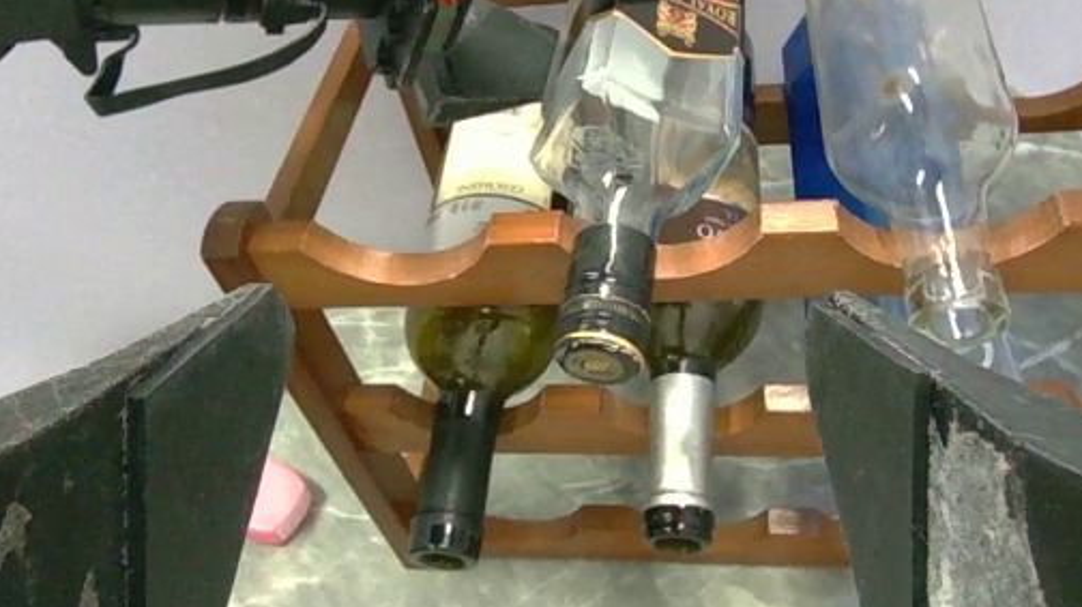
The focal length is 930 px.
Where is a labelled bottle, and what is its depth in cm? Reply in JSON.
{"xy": [636, 146], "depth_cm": 32.5}
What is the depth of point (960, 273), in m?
0.293
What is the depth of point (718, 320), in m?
0.414
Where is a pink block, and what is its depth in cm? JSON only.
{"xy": [282, 502], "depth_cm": 54.6}
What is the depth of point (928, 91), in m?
0.320
